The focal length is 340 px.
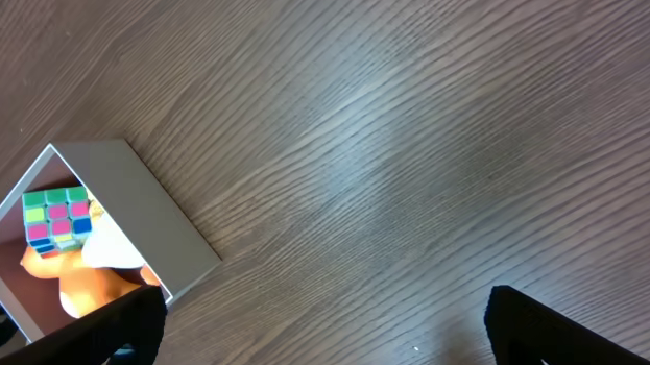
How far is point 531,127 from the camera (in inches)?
12.00

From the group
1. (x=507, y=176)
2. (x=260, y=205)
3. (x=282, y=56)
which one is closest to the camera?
(x=507, y=176)

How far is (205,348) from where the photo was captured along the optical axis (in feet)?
1.400

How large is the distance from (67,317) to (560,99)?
1.888ft

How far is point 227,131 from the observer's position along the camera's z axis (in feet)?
1.219

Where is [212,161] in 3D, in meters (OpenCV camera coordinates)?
(-0.128, -0.024, 0.382)

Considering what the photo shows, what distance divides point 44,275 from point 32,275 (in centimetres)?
2.7

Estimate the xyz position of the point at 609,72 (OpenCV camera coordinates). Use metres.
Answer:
(0.240, -0.093, 0.285)

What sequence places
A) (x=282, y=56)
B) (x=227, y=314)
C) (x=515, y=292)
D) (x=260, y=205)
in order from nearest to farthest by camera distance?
1. (x=515, y=292)
2. (x=282, y=56)
3. (x=260, y=205)
4. (x=227, y=314)

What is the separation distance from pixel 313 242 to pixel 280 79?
0.176 m

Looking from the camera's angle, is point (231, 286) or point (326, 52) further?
point (231, 286)

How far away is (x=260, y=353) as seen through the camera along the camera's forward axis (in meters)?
0.408

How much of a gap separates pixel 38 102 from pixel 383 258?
1.547 ft

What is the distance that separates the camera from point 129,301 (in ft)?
0.265

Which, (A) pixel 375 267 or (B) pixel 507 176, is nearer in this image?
(B) pixel 507 176

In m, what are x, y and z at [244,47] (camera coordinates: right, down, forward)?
(-0.084, -0.142, 0.352)

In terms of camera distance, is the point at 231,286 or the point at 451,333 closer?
the point at 451,333

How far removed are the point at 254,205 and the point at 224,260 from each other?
7.9cm

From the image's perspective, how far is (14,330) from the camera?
0.423 metres

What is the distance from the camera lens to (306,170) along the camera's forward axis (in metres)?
0.358

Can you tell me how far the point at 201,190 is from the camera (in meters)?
0.391

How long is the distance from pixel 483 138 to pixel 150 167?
367 mm

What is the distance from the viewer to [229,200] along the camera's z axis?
38.5cm
